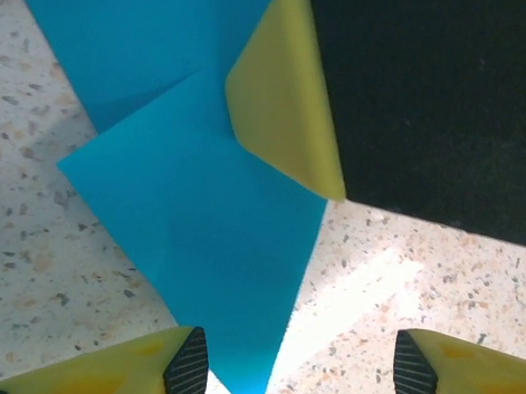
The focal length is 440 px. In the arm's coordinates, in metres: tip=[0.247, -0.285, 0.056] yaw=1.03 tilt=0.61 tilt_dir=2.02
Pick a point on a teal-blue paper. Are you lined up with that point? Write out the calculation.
Teal-blue paper: at (146, 8)
Where the gripper would land if it went straight down: (249, 303)
Error right in the image: about -0.032 m
Error up in the image: about 0.088 m
Image right, in the arm's axes = (cos(yaw), sin(yaw)) = (cos(1.03), sin(1.03)) = (0.515, 0.857)
Image up, in the arm's axes = (-sin(yaw), cos(yaw)) = (-0.857, 0.515)
Move = error right * image right + error up * image up = -0.032 * (0.515, 0.857) + 0.088 * (-0.857, 0.515) = (-0.092, 0.018) m
New position = tip + move = (0.247, -0.285) + (-0.092, 0.018) = (0.155, -0.267) m
Distance to move = sqrt((-0.092)^2 + 0.018^2) = 0.094 m
Lined up (within 0.02 m)? 0.094 >= 0.02, so no
